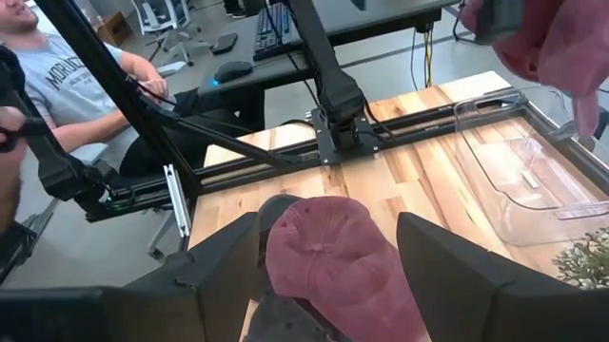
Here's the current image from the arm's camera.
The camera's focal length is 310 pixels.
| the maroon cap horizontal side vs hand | right |
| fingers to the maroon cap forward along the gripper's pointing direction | 29.3 centimeters |
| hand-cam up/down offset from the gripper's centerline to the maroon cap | 22.6 centimeters down |
